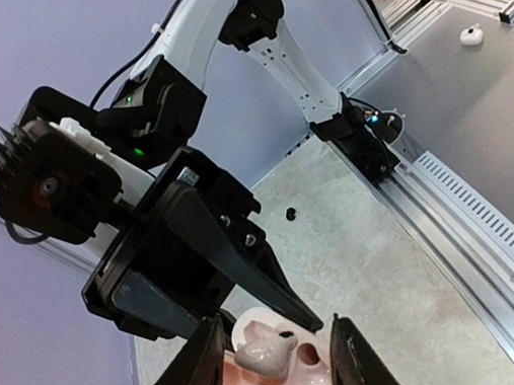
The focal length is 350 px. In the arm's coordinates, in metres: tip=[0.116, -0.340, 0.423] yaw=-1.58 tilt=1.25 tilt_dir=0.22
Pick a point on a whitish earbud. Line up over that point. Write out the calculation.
Whitish earbud: at (263, 356)
Where the gripper would land: (294, 340)
Offset right in the picture: about -0.009 m
Offset up in the picture: about -0.005 m
Picture right, in the arm's axes = (cos(yaw), sin(yaw)) = (cos(-1.58), sin(-1.58)) = (-0.009, -1.000)
Picture up, in the arm's axes = (-sin(yaw), cos(yaw)) = (1.000, -0.009)
Move = offset right * picture right + offset up * picture up = -0.009 * (-0.009, -1.000) + (-0.005) * (1.000, -0.009) = (-0.005, 0.009) m
New position = tip + move = (0.116, -0.340) + (-0.005, 0.009) = (0.111, -0.331) m
Length of the move = sqrt((-0.005)^2 + 0.009^2) = 0.010 m
Lined up to begin with (within 0.02 m)? 0.010 < 0.02, so yes
